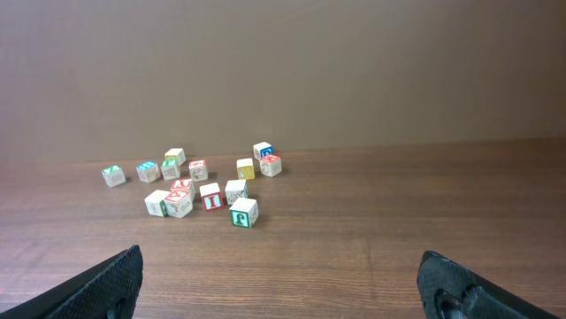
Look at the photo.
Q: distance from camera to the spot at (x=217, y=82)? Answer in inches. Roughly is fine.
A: About 23 inches
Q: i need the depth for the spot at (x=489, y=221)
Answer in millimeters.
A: About 375 millimeters
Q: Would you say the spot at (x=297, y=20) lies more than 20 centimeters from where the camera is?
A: Yes
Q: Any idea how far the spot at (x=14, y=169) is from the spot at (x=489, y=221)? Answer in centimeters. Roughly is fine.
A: About 98 centimeters
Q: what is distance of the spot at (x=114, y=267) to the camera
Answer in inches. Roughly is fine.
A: About 3 inches
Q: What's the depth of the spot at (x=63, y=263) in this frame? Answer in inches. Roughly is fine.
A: About 15 inches
